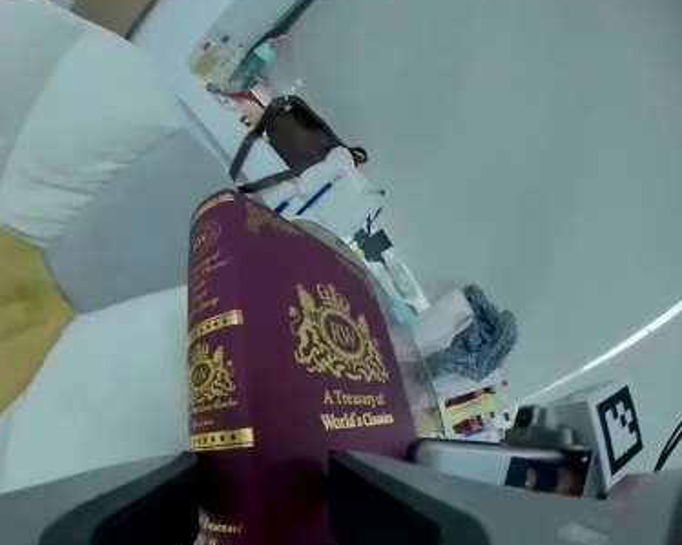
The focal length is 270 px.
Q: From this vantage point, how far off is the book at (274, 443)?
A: approx. 0.085 meters
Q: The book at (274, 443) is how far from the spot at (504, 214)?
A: approx. 1.060 meters
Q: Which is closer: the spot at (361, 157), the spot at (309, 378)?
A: the spot at (309, 378)
